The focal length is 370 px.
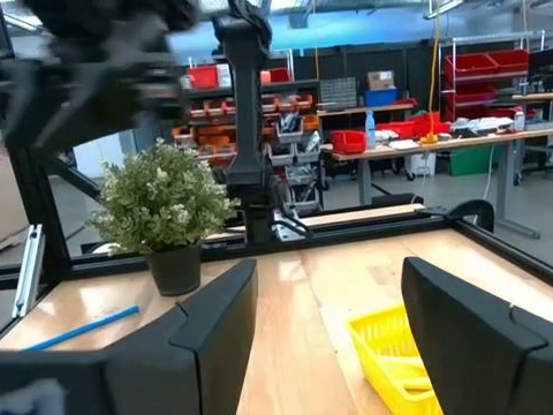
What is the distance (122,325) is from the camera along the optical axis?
49.9cm

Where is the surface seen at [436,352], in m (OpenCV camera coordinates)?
(0.037, 0.033, 0.083)

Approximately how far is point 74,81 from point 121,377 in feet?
1.09

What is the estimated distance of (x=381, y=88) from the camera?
3.95m

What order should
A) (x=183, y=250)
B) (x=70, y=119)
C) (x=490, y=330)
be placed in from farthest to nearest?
(x=183, y=250), (x=70, y=119), (x=490, y=330)

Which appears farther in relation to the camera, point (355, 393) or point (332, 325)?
point (332, 325)

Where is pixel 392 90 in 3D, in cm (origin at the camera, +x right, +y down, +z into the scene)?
(123.6, -124.4, 389.3)

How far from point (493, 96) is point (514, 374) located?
496.7 centimetres

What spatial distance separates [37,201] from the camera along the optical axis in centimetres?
62.1

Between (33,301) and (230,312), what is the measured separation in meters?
0.64

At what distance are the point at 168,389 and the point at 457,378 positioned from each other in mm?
58

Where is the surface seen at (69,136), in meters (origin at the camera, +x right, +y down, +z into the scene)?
(-0.152, -0.052, 0.280)

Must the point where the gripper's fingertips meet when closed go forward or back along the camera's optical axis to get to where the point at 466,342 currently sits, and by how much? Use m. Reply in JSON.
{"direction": "back", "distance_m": 0.038}

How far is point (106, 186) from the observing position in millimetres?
508

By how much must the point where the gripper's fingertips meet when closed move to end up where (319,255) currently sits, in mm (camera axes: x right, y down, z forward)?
(61, 65, 538)

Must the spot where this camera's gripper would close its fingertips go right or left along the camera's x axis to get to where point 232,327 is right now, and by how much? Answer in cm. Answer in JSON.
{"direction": "left", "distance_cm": 2.5}

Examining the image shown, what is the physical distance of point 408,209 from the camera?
2.603 feet

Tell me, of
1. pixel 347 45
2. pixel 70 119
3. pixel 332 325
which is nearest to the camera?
pixel 70 119

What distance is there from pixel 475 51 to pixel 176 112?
5153mm

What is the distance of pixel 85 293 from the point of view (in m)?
0.61

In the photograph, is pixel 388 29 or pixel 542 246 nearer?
pixel 542 246

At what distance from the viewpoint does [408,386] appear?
0.32 meters

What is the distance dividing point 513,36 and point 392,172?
216.8cm

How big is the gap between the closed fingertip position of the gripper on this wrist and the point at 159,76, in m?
0.27

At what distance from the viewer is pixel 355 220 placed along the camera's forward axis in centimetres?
76.6

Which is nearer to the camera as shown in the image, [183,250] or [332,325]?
[332,325]

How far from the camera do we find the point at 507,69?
405.6 cm
